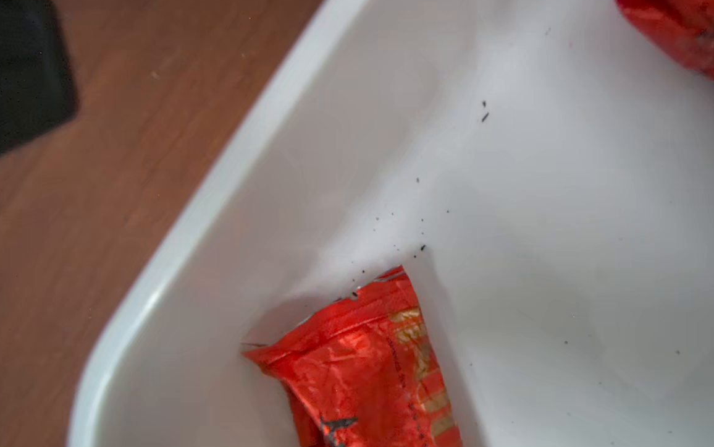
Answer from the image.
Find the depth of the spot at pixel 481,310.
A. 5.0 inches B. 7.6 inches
A. 5.0 inches
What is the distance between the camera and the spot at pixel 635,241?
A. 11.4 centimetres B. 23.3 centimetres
A. 11.4 centimetres
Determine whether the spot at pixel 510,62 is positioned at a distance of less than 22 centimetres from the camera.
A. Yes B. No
A. Yes
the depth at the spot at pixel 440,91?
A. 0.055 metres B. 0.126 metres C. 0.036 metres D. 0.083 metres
B. 0.126 metres
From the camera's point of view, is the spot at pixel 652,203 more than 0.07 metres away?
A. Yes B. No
A. Yes
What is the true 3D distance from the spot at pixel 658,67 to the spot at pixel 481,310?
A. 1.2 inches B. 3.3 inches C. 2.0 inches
B. 3.3 inches
